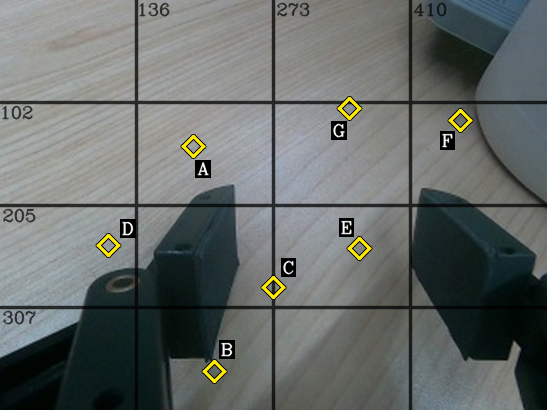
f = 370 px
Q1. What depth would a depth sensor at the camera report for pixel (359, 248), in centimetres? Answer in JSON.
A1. {"value_cm": 11.5}

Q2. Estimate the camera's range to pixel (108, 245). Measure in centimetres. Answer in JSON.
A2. {"value_cm": 10.9}

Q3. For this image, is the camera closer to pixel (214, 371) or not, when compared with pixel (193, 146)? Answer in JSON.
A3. {"value": true}

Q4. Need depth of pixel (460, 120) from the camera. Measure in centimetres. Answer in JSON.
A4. {"value_cm": 14.6}

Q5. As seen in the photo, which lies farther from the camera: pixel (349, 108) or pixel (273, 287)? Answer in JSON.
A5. {"value": "pixel (349, 108)"}

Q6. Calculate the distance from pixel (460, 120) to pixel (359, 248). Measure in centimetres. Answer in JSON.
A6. {"value_cm": 7.5}

